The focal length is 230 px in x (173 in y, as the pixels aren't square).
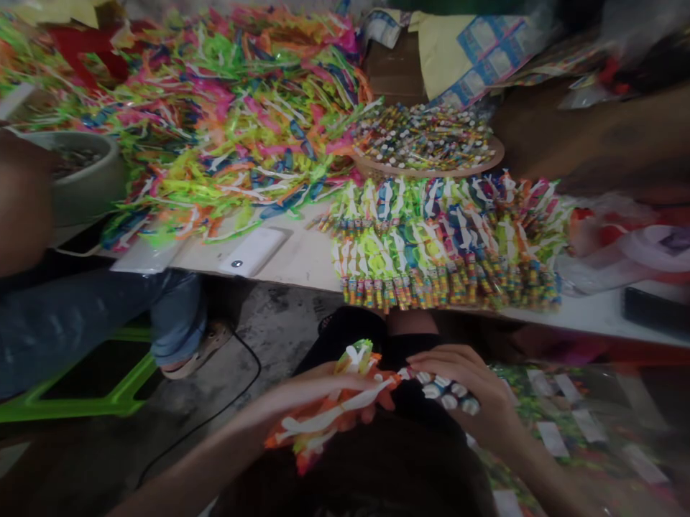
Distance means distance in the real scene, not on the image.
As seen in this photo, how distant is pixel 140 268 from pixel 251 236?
0.763 feet

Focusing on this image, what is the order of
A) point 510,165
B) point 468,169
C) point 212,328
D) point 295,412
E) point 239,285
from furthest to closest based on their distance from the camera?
point 239,285 > point 212,328 > point 510,165 > point 468,169 > point 295,412

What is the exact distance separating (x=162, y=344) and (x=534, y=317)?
3.225ft

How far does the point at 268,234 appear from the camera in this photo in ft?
1.614

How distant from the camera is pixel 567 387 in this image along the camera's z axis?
624 millimetres

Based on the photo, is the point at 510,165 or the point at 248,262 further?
the point at 510,165

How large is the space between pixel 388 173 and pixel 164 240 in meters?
0.523

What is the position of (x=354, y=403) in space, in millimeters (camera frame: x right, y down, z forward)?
(10, 182, 213)

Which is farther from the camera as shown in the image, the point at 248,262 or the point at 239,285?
the point at 239,285

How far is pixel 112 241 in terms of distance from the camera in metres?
0.509

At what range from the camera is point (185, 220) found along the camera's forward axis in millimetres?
528

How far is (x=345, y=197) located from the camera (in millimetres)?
534

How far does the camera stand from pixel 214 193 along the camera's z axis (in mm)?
573

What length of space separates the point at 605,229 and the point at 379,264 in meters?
0.558

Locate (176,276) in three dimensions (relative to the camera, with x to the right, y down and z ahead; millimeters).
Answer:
(-486, 67, 673)

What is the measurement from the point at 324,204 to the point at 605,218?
2.293ft

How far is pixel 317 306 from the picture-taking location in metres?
0.984

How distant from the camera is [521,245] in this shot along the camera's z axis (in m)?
0.409

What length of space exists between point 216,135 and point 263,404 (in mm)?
701

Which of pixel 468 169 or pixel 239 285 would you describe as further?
pixel 239 285

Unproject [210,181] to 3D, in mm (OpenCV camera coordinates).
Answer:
(-334, -253, 577)

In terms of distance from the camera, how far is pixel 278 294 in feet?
3.369

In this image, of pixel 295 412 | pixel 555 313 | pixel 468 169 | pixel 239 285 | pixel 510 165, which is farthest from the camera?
pixel 239 285
